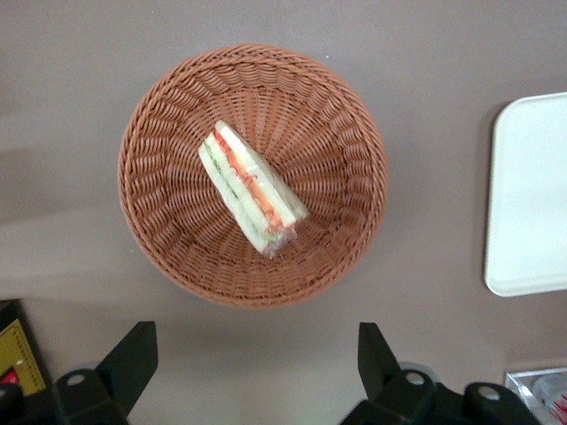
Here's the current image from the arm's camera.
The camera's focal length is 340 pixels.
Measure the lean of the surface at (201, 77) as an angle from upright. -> 28 deg
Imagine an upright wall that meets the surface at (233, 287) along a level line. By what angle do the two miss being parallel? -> 35 deg
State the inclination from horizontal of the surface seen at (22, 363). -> 90 deg
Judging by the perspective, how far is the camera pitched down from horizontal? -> 73 deg
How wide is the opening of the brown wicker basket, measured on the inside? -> 0.273 m
